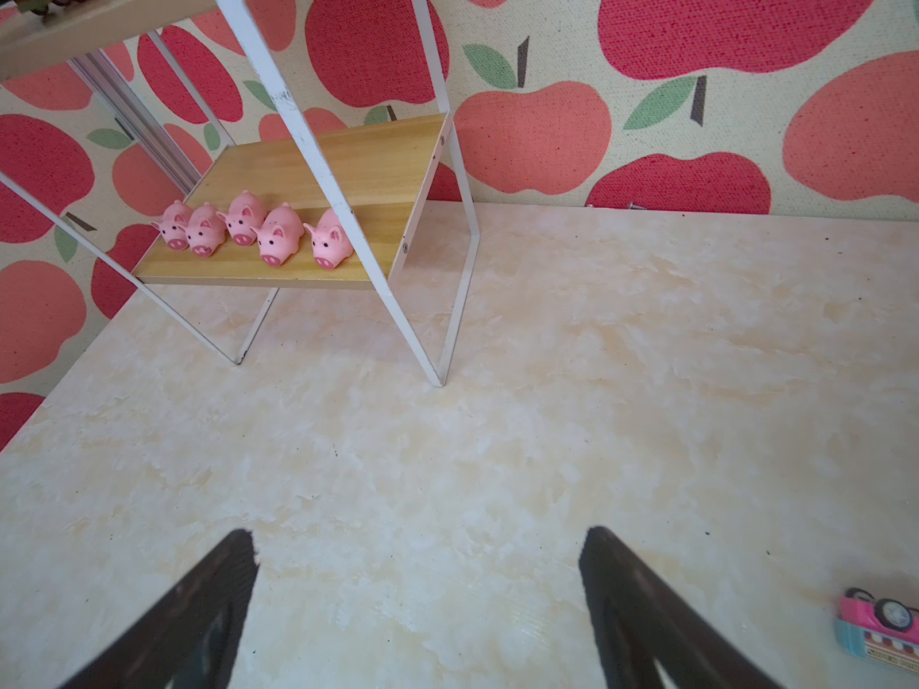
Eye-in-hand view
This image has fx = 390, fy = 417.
Tap the pig at (333,247) on its left side, camera view. Does the pig at (333,247) end up farther or closer, relative to the pink truck at (865,625)? closer
Held up as a printed transparency and seen from its printed side, which side of the pink truck at (865,625) would the pig at (333,247) be on, right or left? left
